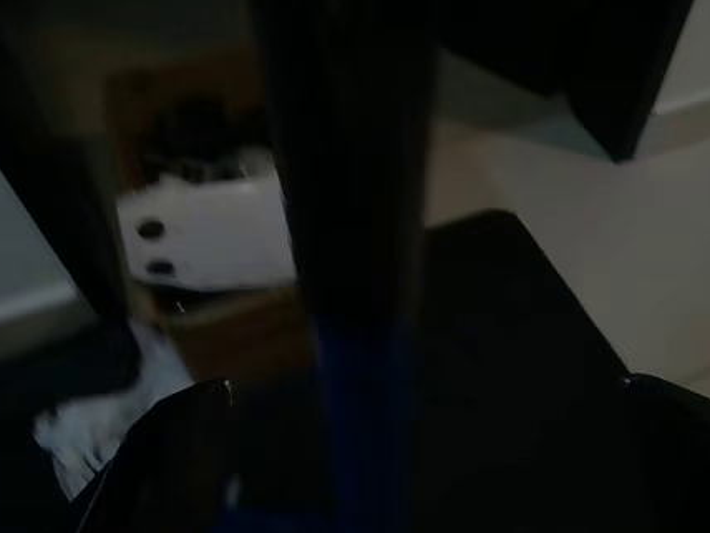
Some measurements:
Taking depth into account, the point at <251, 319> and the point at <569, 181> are 53.5 centimeters apart.
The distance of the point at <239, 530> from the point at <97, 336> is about 28.8 centimeters.
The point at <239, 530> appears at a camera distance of 66.4 centimeters.
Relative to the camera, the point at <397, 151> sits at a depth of 8.0 centimeters.
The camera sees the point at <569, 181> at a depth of 97.2 centimeters.
